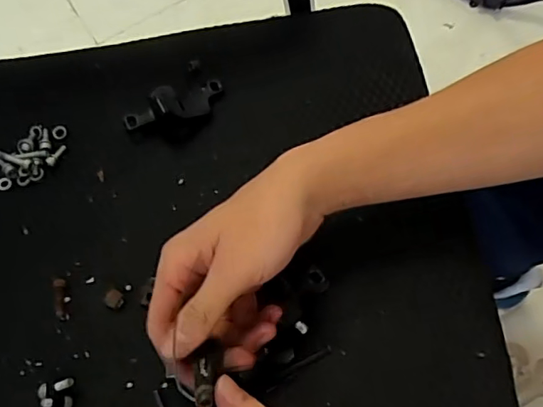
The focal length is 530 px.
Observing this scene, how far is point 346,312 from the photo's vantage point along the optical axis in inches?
14.42

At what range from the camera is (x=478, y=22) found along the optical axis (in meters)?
1.037

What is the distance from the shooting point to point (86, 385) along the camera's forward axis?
35.7 centimetres

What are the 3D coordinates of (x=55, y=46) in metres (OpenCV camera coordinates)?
(-0.455, -0.331, 1.082)

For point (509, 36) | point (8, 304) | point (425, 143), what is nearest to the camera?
point (425, 143)

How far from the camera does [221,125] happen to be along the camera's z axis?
432 mm

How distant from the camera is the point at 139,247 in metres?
0.393

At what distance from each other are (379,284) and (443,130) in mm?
118

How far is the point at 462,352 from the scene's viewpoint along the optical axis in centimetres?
35.4

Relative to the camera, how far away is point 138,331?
0.369m

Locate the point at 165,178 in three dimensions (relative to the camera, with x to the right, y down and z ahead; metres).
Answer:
(-0.084, -0.019, 0.411)

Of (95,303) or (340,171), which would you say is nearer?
(340,171)

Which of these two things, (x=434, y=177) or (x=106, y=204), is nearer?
(x=434, y=177)

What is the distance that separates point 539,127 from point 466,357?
152 millimetres

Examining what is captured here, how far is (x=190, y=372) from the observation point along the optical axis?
28.9cm

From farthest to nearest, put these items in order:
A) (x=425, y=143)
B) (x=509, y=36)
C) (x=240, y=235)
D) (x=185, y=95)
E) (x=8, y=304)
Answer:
1. (x=509, y=36)
2. (x=185, y=95)
3. (x=8, y=304)
4. (x=425, y=143)
5. (x=240, y=235)

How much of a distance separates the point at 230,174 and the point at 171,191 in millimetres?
48

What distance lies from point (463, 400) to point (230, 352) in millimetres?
156

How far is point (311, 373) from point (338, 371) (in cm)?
1.8

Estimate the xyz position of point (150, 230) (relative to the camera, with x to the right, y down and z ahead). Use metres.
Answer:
(-0.093, 0.020, 0.399)

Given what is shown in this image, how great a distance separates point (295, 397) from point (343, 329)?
0.055 meters

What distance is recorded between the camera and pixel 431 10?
3.476 ft

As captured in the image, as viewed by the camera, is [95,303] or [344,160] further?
[95,303]
